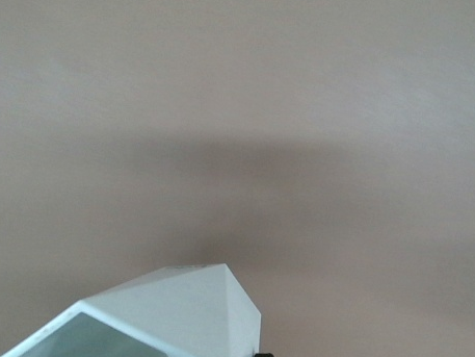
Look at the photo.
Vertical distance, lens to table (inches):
13.8
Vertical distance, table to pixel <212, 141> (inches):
0.0
